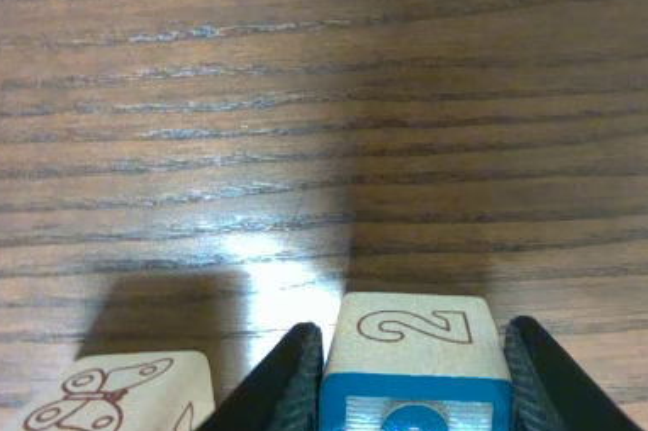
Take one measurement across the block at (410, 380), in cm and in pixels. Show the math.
Physical size ≈ 2.7 cm
Opposite edges: (323, 380), (509, 380)
Apparent size = 509 − 323 = 186 px
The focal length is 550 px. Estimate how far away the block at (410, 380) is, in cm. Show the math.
Distance = focal length × physical size ÷ apparent size = 550 × 2.7 ÷ 186 = 8.0 cm
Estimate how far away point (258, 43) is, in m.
0.10
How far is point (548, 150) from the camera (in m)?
0.11
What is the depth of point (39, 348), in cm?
11.5
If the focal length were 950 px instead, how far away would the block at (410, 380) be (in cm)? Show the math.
Distance = focal length × physical size ÷ apparent size = 950 × 2.7 ÷ 186 = 13.8 cm
